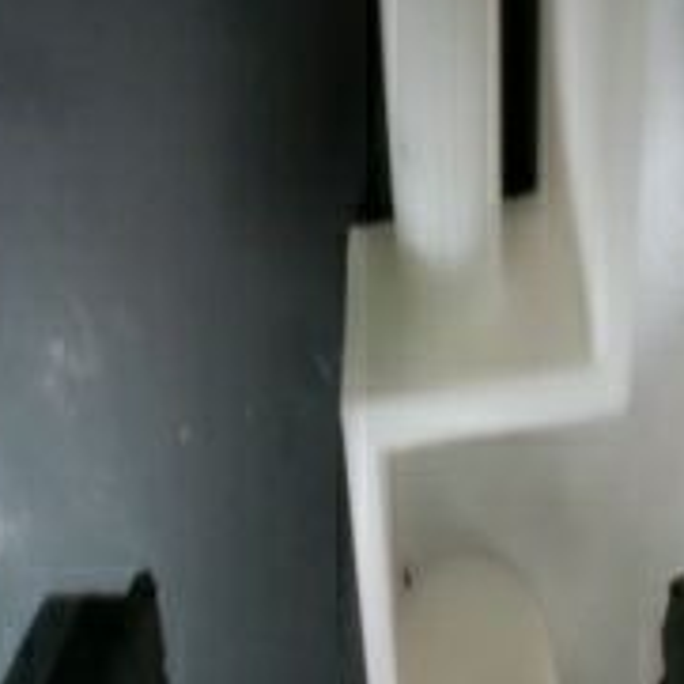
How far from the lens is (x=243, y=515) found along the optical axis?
12.1cm

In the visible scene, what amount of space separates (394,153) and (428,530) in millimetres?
46

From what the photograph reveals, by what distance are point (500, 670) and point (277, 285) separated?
0.186 ft

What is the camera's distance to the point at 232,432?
115 mm

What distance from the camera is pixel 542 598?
4.78 inches

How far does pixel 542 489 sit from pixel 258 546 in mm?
57

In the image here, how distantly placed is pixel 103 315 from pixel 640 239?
94 mm

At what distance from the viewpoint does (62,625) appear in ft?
0.257

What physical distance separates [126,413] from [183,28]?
0.044 meters

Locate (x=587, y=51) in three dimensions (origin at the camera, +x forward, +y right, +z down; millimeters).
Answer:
(89, 37, -25)

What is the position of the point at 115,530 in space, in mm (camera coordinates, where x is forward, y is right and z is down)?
(124, -46, 21)

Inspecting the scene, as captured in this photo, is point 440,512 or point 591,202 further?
point 440,512

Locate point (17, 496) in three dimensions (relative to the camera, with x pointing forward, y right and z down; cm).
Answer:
(12.2, -6.4, 1.7)

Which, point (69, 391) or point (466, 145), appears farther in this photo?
point (69, 391)

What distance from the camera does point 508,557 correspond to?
0.390ft

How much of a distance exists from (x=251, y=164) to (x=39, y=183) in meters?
0.036

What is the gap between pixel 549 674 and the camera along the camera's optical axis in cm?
11.3

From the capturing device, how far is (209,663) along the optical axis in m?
0.133

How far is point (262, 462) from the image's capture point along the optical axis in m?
0.117

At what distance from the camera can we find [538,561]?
0.389 feet

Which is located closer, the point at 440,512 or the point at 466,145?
the point at 466,145
